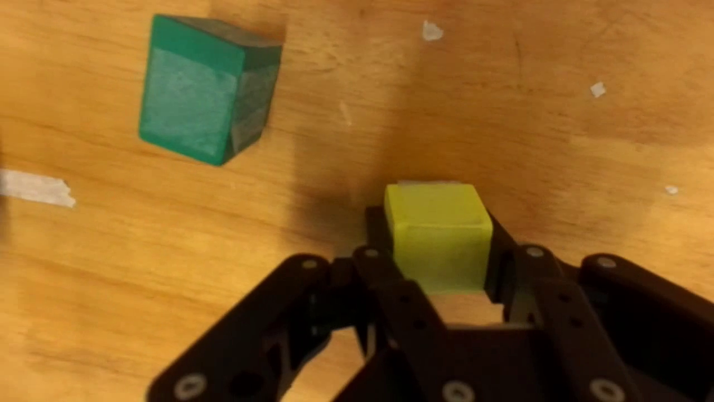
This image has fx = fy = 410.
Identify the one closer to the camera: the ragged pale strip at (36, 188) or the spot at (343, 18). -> The spot at (343, 18)
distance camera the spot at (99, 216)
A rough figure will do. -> ~18 centimeters
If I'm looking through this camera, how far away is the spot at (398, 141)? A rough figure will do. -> ~16 centimeters
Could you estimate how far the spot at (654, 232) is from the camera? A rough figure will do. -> ~17 centimeters
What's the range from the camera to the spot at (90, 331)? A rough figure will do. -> ~21 centimeters
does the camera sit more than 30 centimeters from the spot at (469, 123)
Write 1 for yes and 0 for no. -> 0
